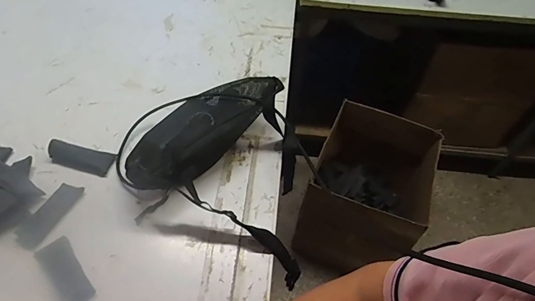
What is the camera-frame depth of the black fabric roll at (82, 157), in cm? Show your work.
Opposite edges: (48, 147), (113, 163)
True size across the line of sight ≈ 11.3 cm
Size in the image = sqrt((113 - 48)^2 + (163 - 147)^2) = 67 px
Focal length ≈ 350 px
Depth = focal length * true size / size in the image = 350 * 11.3 / 67 = 59.0 cm
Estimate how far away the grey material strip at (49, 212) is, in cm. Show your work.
Opposite edges: (74, 186), (20, 244)
True size across the line of sight ≈ 12.1 cm
Size in the image = sqrt((74 - 20)^2 + (244 - 186)^2) = 79 px
Depth = focal length * true size / size in the image = 350 * 12.1 / 79 = 53.6 cm
